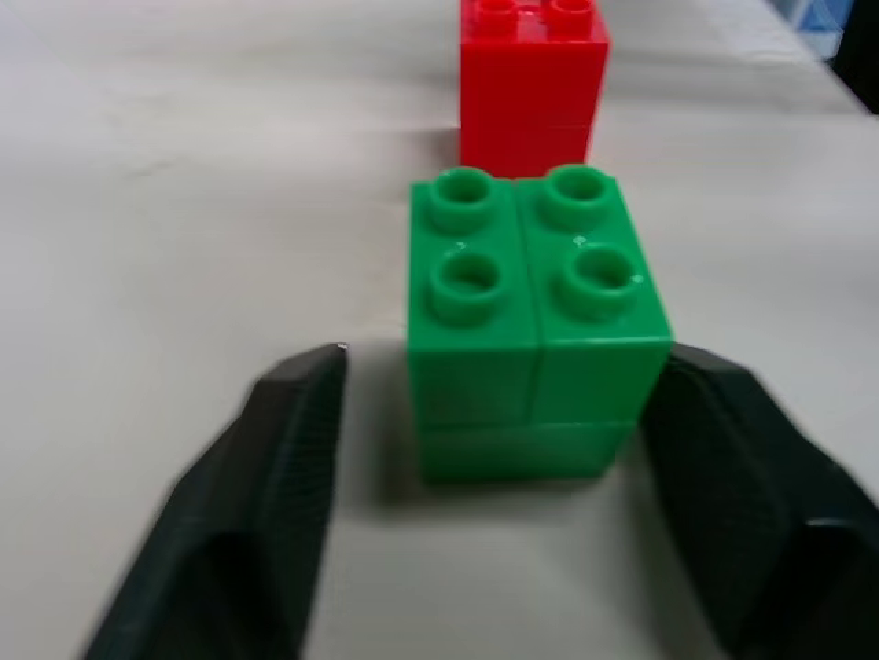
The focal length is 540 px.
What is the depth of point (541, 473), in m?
0.089
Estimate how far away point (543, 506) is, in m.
0.087
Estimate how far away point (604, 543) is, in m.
0.083
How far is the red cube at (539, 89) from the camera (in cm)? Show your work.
True span ≈ 3.0 cm
Endpoints: (460, 89), (600, 89)
Apparent span = 600 - 460 = 140 px
Depth = focal length · true span / apparent span = 540 · 3.0 / 140 = 11.6 cm
